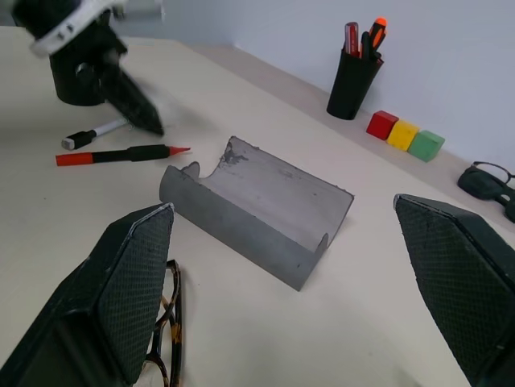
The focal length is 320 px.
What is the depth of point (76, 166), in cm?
32.0
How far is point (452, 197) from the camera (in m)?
0.461
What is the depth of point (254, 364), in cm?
19.9
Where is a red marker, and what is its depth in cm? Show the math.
Location: (147, 152)
Opposite edges: (56, 161), (190, 149)
Span in pixels = √((190 − 56)² + (161 − 149)²) = 135 px
Real span ≈ 14.2 cm
Distance = focal length × real span ÷ span in pixels = 320 × 14.2 ÷ 135 = 33.7 cm
